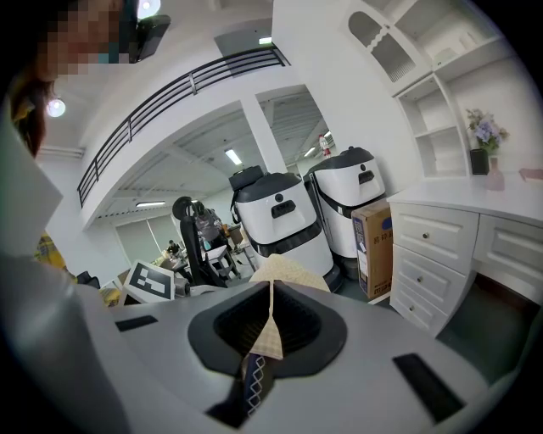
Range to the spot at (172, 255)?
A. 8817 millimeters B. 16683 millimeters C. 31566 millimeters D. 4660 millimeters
D
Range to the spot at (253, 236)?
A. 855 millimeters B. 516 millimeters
A
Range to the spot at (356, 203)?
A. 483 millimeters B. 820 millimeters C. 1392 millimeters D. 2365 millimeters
B
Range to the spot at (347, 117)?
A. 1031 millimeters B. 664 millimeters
A
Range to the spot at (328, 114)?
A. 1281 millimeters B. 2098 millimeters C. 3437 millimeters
A
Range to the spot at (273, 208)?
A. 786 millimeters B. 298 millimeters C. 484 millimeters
A
